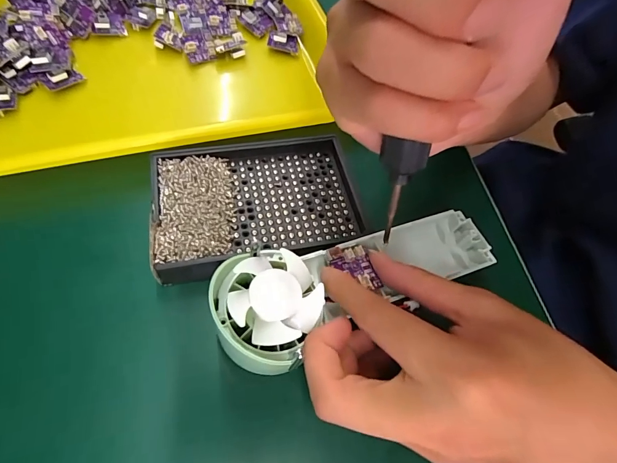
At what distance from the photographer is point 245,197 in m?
0.244

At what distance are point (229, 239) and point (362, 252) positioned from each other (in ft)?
0.274

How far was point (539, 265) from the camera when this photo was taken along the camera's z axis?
13.35 inches

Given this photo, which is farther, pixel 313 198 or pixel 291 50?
pixel 291 50

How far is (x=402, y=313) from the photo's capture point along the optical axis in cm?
16.6

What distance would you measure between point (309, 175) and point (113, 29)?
238 millimetres

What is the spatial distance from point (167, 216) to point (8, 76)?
0.632 ft

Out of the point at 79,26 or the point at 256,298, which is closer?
the point at 256,298

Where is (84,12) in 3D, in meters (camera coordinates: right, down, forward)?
(-0.200, -0.196, 0.303)

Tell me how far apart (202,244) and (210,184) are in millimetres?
46

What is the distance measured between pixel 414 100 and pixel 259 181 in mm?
145

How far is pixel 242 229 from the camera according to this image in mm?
232

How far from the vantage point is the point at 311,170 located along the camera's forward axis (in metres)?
0.265

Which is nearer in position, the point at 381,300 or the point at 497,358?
the point at 497,358

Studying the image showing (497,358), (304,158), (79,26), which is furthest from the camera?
(79,26)

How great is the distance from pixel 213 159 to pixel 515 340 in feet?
0.670

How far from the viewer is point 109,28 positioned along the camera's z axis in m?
0.312

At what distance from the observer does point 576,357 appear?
170mm

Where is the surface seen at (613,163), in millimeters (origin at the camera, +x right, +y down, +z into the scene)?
(222, -50, 282)

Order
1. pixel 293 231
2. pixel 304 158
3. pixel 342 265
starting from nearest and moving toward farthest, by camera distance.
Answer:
pixel 342 265 < pixel 293 231 < pixel 304 158

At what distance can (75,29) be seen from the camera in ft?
0.999

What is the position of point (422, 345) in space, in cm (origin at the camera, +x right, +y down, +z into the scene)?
(4.6, 4.7, 15.1)

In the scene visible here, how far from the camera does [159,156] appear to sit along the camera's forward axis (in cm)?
23.8
